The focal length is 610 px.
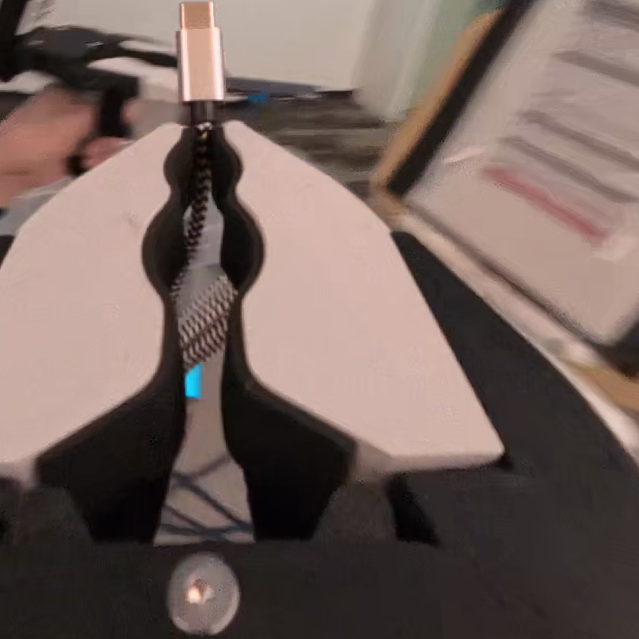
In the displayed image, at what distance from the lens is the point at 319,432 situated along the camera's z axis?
0.239ft

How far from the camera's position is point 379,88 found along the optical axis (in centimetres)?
369.0

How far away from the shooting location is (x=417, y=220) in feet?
2.006

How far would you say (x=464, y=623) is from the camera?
0.192 ft
